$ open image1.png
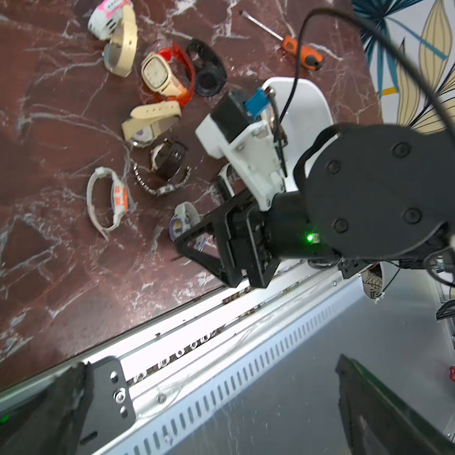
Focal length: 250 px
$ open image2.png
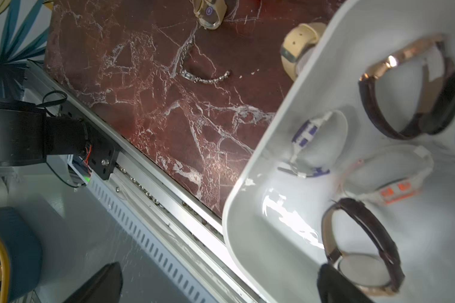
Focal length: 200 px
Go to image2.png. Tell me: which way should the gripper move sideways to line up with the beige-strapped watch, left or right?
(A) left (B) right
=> (B)
